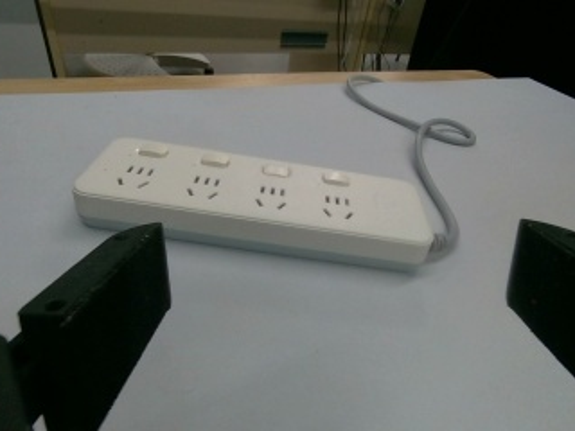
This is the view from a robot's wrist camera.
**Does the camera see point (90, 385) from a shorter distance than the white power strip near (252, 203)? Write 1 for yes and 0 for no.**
1

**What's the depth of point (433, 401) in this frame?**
183 millimeters

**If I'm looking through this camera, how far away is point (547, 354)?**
212 millimeters

